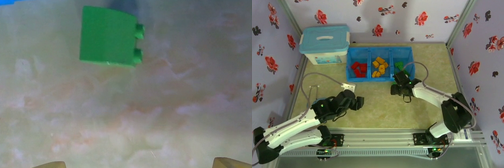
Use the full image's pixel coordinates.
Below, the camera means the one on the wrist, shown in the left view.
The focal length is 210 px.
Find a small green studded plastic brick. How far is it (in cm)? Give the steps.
Location: (108, 36)
Endpoints: (109, 63), (114, 9)
Span in pixels = √((114 − 109)² + (63 − 9)²) = 54 px
True span ≈ 3.1 cm
Depth = focal length × true span ÷ span in pixels = 210 × 3.1 ÷ 54 = 12.1 cm
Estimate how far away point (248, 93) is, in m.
0.137
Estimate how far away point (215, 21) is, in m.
0.139
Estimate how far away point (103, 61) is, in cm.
12.5
